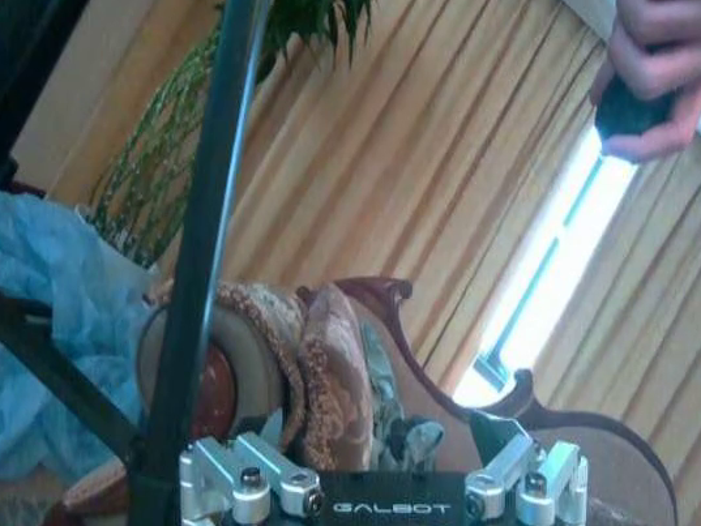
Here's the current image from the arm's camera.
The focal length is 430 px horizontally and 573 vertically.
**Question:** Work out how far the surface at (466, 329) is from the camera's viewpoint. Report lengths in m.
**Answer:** 2.204 m

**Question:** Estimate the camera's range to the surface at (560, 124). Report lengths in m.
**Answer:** 2.321 m

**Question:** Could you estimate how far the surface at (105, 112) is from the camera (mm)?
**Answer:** 2151 mm

